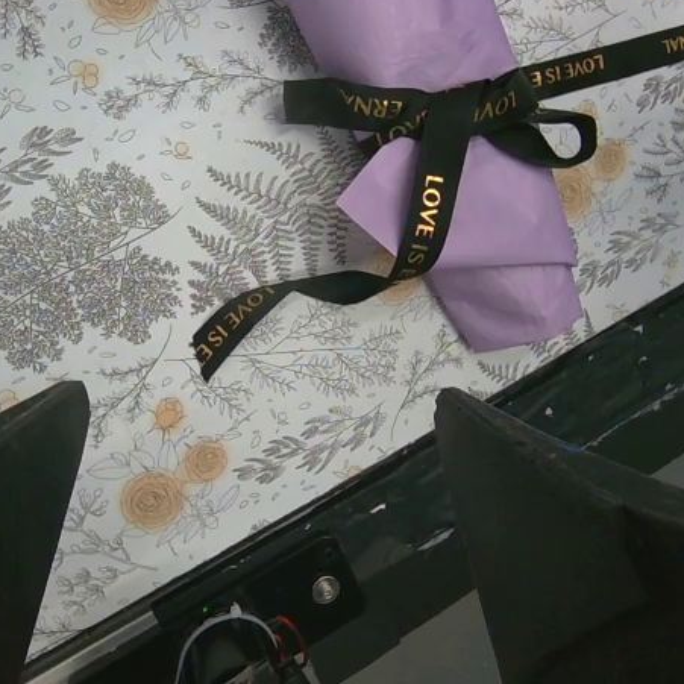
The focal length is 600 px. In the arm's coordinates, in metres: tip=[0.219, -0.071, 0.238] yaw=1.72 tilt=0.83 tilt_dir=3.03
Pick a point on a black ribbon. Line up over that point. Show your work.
Black ribbon: pixel (499, 111)
Going straight down, the gripper lands at: (165, 325)
Gap right in the image ≈ 0.177 m
Gap up in the image ≈ 0.120 m
Image right, in the arm's axes = (cos(yaw), sin(yaw)) = (cos(1.72), sin(1.72)) = (-0.149, 0.989)
Image up, in the arm's axes = (-sin(yaw), cos(yaw)) = (-0.989, -0.149)
Move = gap right · image right + gap up · image up = 0.177 · (-0.149, 0.989) + 0.120 · (-0.989, -0.149) = (-0.145, 0.157) m
New position = tip + move = (0.219, -0.071) + (-0.145, 0.157) = (0.074, 0.086) m
Distance to move = √((-0.145)² + 0.157²) = 0.214 m
Lined up already (within 0.02 m)? 0.214 ≥ 0.02, so no
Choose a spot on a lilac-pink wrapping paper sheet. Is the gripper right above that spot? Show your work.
Lilac-pink wrapping paper sheet: pixel (395, 20)
Going straight down, the gripper lands at: (165, 325)
Gap right in the image ≈ 0.115 m
Gap up in the image ≈ 0.164 m
Image right, in the arm's axes = (cos(yaw), sin(yaw)) = (cos(1.72), sin(1.72)) = (-0.149, 0.989)
Image up, in the arm's axes = (-sin(yaw), cos(yaw)) = (-0.989, -0.149)
Move = gap right · image right + gap up · image up = 0.115 · (-0.149, 0.989) + 0.164 · (-0.989, -0.149) = (-0.179, 0.089) m
New position = tip + move = (0.219, -0.071) + (-0.179, 0.089) = (0.040, 0.018) m
Distance to move = √((-0.179)² + 0.089²) = 0.200 m
Lined up (within 0.02 m)? 0.200 ≥ 0.02, so no
